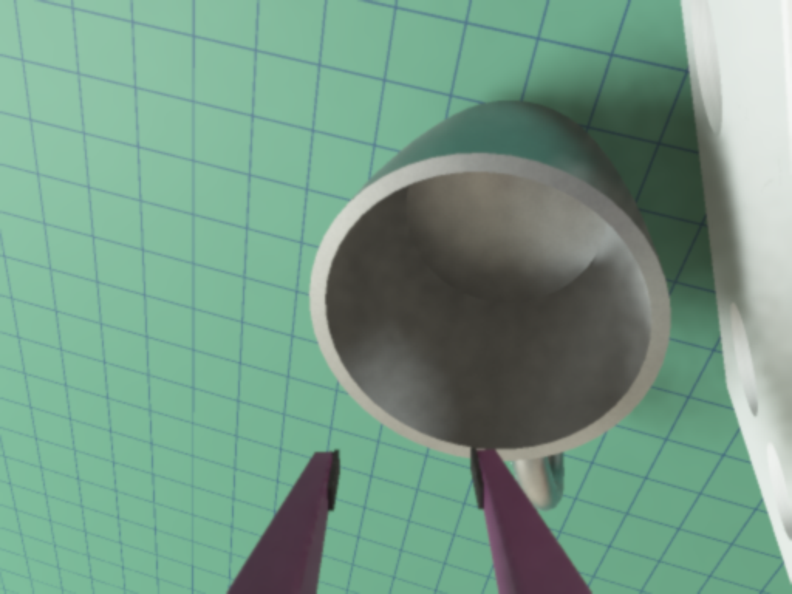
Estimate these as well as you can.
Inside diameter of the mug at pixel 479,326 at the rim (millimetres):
73 millimetres
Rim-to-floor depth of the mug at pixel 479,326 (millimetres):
63 millimetres
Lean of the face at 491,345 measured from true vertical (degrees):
7°
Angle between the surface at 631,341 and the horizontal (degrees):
87°
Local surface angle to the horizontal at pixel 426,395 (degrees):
87°
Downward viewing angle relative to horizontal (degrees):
57°
